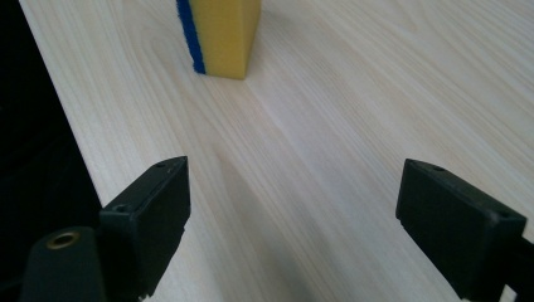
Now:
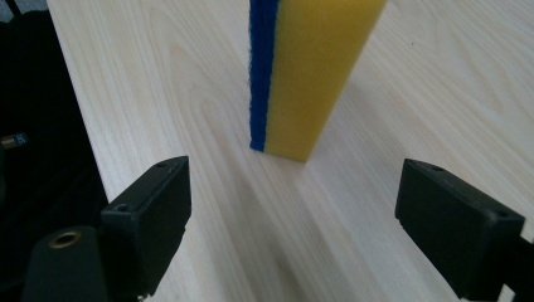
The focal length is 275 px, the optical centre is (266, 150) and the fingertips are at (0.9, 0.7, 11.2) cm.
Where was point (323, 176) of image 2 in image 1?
[262, 94]
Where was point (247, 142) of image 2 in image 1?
[192, 68]
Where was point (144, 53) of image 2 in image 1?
[98, 4]
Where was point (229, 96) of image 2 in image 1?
[176, 33]
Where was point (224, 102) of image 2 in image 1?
[172, 38]
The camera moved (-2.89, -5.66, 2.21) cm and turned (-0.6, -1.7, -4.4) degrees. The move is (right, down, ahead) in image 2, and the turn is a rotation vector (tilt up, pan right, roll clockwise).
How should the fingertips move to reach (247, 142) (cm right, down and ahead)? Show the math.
In image 1: (192, 68)
Lens distortion: small
Without the rotation = (192, 68) rotated by (0.6, 1.7, 4.4) degrees = (207, 60)
Shift in y = 60 - 142 = -82 px
Pixels from centre = 60 - 150 = -90 px
Depth = (focal length * move down - pixels from centre * move ahead) / shift = (275 * (-5.66) - (-90) * 2.21) / (-82) = (-1556.5 - (-198.9)) / (-82) = -1357.6 / (-82) = 16.6 cm
Right of the camera = (x - centre x) * depth / focal length = (247 - 266) * 16.6 / 275 = -1.1 cm
Down from the camera = (y - centre y) * depth / focal length = (142 - 150) * 16.6 / 275 = -0.5 cm
Offset = (right, down, depth) - fingertips = (-1.1, -0.5, 16.6) - (0.9, 0.7, 11.2) = (-2.0, -1.2, 5.4) cm
Between the fingers? no
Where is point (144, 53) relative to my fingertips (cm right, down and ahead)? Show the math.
In image 1: (98, 4)
Lens distortion: small
Without the rotation = (98, 4) rotated by (0.6, 1.7, 4.4) degrees = (120, -9)
Shift in y = -9 - 53 = -62 px
Pixels from centre = -9 - 150 = -159 px
Depth = (focal length * move down - pixels from centre * move ahead) / shift = (275 * (-5.66) - (-159) * 2.21) / (-62) = (-1556.5 - (-351.39)) / (-62) = -1205.11 / (-62) = 19.4 cm
Right of the camera: about -8.8 cm
Down from the camera: about -7.0 cm
Offset = (right, down, depth) - fingertips = (-8.8, -7.0, 19.4) - (0.9, 0.7, 11.2) = (-9.7, -7.7, 8.2) cm
Between the fingers? no
